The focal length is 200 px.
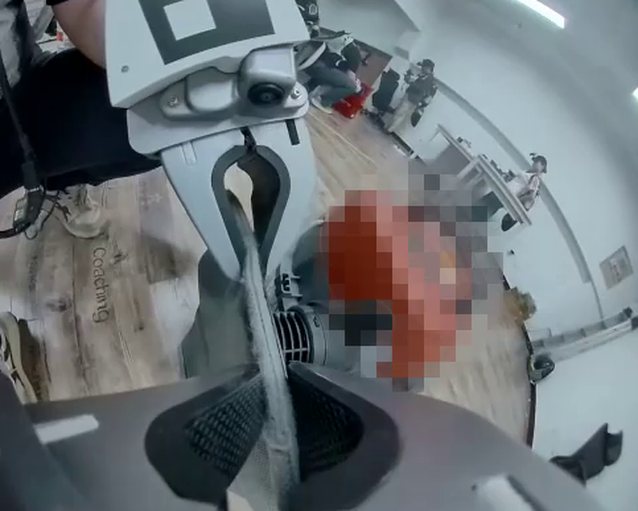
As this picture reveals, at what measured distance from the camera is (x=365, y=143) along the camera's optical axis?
2.245m

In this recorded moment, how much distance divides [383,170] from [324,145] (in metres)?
0.737

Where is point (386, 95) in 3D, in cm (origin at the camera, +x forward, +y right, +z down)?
(355.9, 150.7, -328.8)

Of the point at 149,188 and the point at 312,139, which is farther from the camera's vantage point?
the point at 312,139

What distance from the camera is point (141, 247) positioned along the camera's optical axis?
0.421m

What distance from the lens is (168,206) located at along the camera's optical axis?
52.8 cm

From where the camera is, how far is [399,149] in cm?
335.3

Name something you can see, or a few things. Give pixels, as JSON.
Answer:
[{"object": "inlet", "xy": [301, 326]}, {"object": "fabric", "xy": [266, 386]}]

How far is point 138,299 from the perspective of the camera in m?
0.358

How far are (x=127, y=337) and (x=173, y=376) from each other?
0.475ft

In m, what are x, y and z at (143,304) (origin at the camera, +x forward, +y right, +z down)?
(0.361, -0.422, 0.117)

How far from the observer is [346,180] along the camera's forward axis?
1310mm

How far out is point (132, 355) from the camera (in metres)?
0.292

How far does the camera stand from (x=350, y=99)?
258.2 centimetres

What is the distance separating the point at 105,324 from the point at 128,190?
449 millimetres

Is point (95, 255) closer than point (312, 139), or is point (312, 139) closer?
point (95, 255)

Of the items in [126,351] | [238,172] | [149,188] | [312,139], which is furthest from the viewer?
[312,139]

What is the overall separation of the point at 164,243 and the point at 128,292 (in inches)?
6.87
